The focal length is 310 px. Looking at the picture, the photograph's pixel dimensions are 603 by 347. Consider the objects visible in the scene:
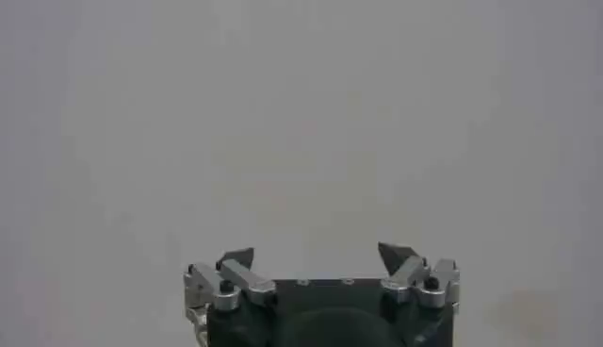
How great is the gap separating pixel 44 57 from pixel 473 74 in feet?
2.181

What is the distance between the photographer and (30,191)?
1.605 ft

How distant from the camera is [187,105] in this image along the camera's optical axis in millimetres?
462

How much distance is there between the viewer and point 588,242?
1.340 feet

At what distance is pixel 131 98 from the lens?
0.472 metres

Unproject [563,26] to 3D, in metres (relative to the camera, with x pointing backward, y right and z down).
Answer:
(-0.421, 0.360, -0.209)

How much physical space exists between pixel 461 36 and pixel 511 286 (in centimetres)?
35.6

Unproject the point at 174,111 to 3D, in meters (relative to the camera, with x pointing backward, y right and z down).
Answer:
(-0.464, -0.196, -0.100)

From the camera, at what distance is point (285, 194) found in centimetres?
45.6

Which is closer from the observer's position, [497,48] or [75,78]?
[497,48]

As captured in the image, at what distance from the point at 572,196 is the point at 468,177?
0.139m

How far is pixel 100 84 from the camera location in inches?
18.85

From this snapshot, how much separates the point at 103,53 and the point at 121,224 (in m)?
0.271

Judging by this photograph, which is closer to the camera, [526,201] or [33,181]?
[526,201]

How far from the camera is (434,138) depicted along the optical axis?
0.439 meters

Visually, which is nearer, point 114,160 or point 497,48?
point 497,48

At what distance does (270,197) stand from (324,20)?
0.878ft

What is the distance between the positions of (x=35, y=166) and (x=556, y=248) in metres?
0.792

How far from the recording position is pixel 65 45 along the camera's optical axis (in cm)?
48.7

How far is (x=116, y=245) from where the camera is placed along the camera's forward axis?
0.478m

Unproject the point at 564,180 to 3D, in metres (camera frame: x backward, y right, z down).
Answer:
(-0.427, 0.368, 0.004)
